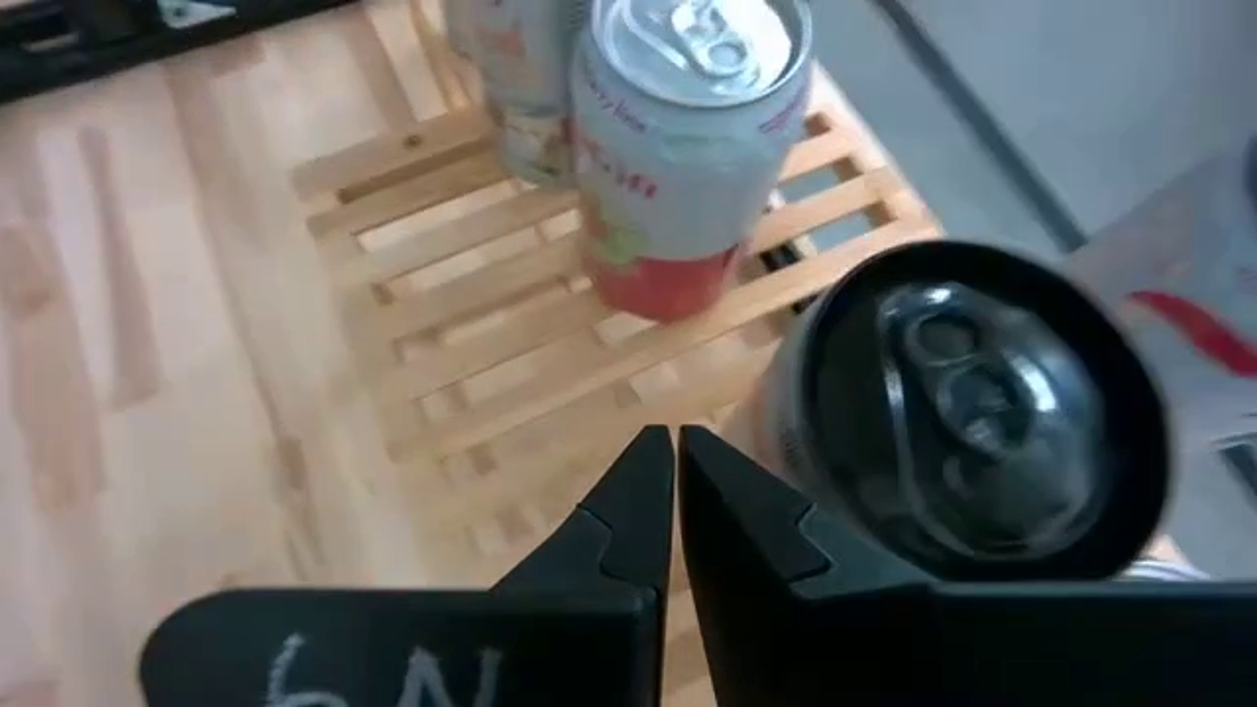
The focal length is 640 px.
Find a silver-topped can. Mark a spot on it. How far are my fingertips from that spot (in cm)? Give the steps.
Where the fingertips would meet: pixel (685, 456), depth ≈ 10.9 cm
Silver-topped can: pixel (692, 67), depth ≈ 15.5 cm
Forward = object depth - fingertip depth = 15.5 - 10.9 = 4.6 cm
Right of the fingertips ≈ 0.6 cm
Down from the fingertips ≈ -8.7 cm
Total distance = √(forward² + right² + down²) = √(4.6² + 0.6² + (-8.7)²) = 9.9 cm
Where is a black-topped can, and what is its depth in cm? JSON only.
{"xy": [953, 409], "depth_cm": 10.8}
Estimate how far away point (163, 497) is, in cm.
38.7
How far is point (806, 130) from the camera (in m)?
0.311
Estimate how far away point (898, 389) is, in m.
0.110
